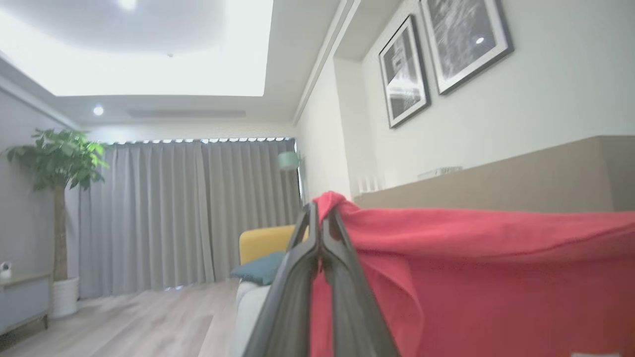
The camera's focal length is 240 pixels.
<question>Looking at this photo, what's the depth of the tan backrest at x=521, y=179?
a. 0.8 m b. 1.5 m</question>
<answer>a</answer>
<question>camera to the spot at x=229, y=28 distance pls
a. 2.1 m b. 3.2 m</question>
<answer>a</answer>
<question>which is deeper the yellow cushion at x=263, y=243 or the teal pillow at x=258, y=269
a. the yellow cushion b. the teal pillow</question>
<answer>a</answer>
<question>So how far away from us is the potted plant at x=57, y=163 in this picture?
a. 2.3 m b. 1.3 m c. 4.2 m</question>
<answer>a</answer>
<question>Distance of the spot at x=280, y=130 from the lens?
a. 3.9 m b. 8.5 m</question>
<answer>a</answer>
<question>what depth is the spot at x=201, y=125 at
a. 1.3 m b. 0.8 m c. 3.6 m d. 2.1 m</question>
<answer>c</answer>
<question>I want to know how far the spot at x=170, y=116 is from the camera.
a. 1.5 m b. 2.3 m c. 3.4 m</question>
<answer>c</answer>
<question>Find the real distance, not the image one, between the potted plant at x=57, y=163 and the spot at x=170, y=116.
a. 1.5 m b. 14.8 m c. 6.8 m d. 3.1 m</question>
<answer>a</answer>
